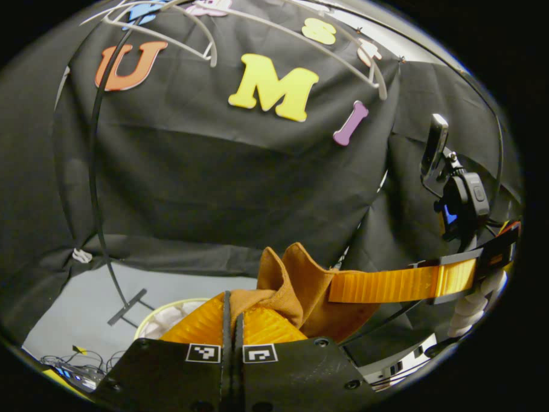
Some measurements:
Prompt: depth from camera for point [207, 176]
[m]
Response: Approx. 0.740 meters

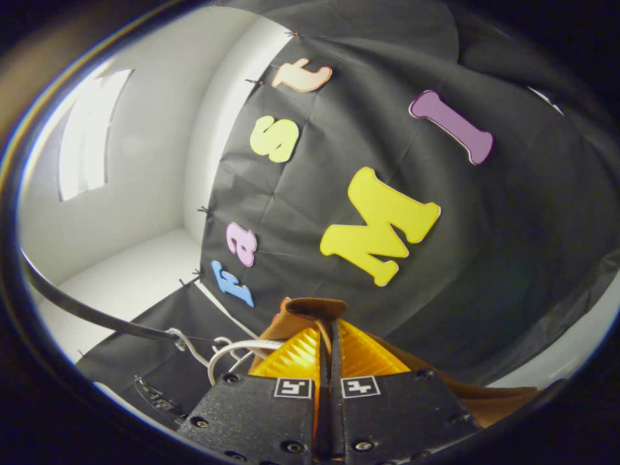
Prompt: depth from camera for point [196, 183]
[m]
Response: Approx. 1.905 meters

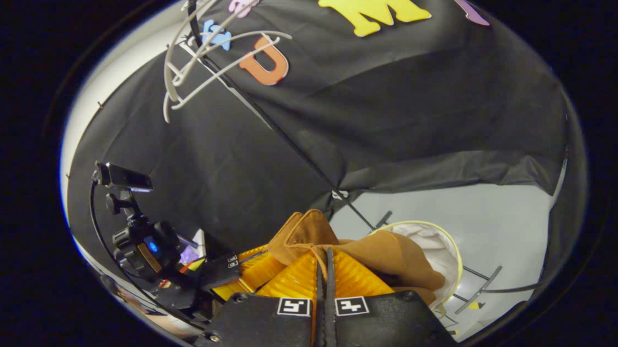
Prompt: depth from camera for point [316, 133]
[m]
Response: Approx. 0.990 meters

